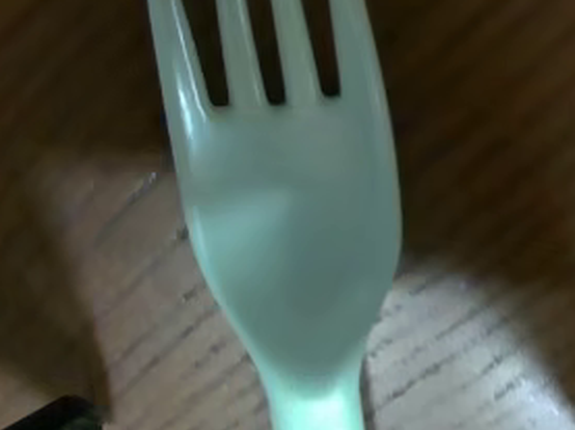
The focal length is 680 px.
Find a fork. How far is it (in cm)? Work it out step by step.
Pixel: (283, 169)
Opposite edges: (194, 250), (398, 214)
Apparent size = √((398 − 194)² + (250 − 214)²) = 207 px
Actual size ≈ 2.5 cm
Depth = focal length × actual size / apparent size = 680 × 2.5 / 207 = 8.2 cm
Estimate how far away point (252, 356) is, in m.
0.09
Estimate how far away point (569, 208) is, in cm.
8.5
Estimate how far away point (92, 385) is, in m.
0.10
